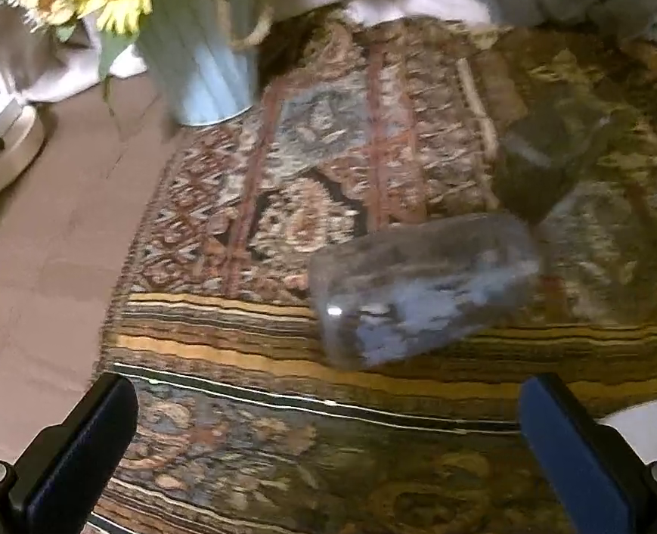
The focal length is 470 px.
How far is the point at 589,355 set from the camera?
0.822 ft

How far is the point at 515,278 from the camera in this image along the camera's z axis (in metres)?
0.23

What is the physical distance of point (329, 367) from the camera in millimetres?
270

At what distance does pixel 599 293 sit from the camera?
0.28m

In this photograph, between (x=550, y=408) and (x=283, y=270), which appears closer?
(x=550, y=408)

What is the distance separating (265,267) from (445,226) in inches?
5.30

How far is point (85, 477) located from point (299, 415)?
18.3 centimetres

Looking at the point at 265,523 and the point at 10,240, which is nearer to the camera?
the point at 265,523

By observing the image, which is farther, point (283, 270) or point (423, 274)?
point (283, 270)

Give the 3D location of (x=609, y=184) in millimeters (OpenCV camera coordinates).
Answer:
(238, -67, 336)

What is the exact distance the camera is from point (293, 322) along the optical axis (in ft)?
0.96

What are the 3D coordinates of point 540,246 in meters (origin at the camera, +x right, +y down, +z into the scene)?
(0.150, -0.013, 0.305)

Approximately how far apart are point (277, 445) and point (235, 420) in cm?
3.0

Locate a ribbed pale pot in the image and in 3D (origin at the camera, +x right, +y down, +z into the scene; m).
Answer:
(202,63), at (-0.116, -0.184, 0.384)

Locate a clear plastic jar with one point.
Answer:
(421, 287)

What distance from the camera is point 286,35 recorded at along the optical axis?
1.638 feet

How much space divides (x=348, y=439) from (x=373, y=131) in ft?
0.89

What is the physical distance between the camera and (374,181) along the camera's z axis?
36.5cm

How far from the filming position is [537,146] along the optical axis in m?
0.28
